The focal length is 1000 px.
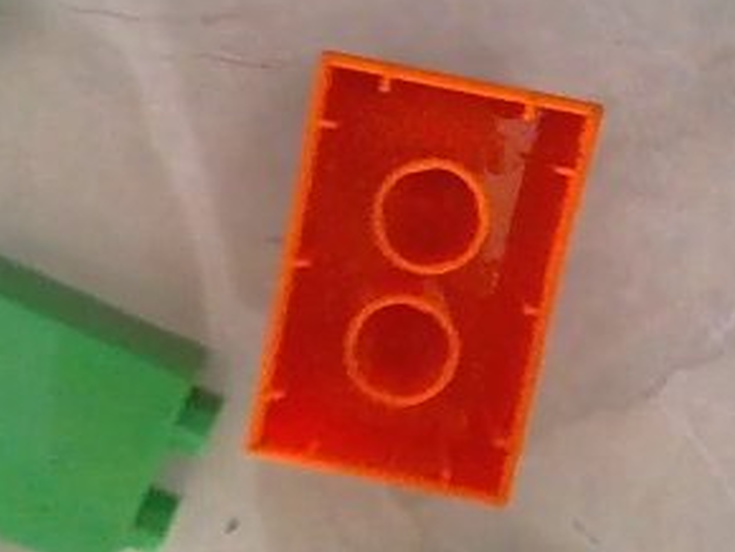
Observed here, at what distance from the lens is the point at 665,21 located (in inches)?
5.18

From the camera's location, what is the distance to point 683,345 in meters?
0.139

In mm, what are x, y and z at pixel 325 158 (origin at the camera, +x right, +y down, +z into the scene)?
(-5, -14, 119)

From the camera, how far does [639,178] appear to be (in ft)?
0.443

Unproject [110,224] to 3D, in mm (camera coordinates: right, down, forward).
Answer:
(-36, -7, 136)

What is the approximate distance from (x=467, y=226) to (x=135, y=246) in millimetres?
48

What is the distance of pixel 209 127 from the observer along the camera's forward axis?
0.134 metres

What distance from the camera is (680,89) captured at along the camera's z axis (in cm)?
13.3

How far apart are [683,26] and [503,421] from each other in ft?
0.186

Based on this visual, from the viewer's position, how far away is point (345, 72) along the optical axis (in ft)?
0.373

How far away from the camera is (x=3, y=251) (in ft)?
0.449

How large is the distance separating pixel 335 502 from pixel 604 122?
64mm

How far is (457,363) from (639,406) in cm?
3.0

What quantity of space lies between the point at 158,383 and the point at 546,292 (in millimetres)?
49

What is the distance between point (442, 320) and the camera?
11.6 cm

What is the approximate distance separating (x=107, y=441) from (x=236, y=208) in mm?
36

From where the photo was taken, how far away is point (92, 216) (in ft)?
0.447

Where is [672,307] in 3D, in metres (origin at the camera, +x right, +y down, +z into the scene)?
(0.041, 0.004, 0.138)
